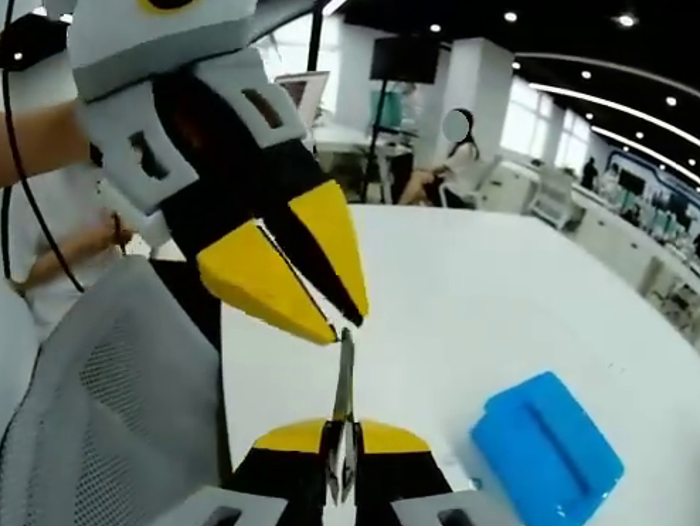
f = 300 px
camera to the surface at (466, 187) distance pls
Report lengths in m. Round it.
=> The camera is 2.19 m from the surface at (466, 187).
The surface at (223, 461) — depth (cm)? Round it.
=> I'd say 23 cm.
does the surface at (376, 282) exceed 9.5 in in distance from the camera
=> yes
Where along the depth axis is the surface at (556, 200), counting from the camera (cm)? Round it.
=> It's 238 cm away.
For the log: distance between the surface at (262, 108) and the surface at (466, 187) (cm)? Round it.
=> Best guess: 236 cm.
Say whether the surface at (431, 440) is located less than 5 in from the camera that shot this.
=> no
